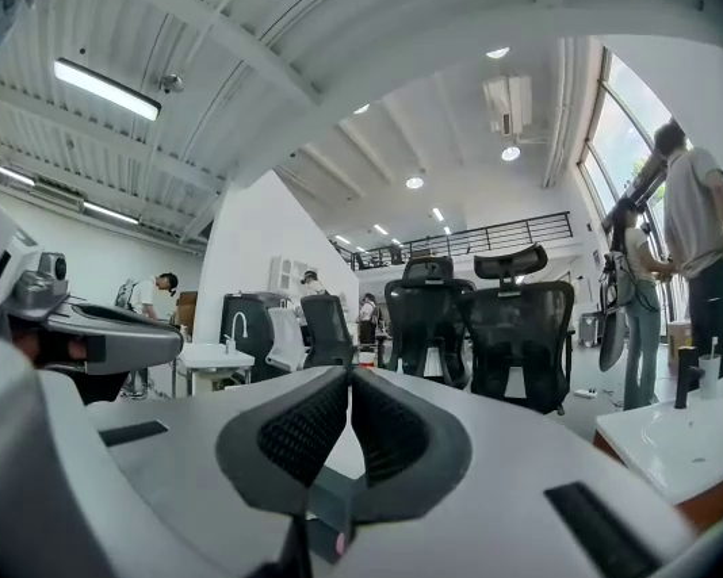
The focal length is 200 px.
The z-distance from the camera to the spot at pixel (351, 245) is 7.6 meters.
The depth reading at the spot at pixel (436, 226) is 5.9 meters.
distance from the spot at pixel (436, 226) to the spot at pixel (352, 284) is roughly 3.1 meters
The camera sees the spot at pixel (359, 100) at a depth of 1.1 meters.
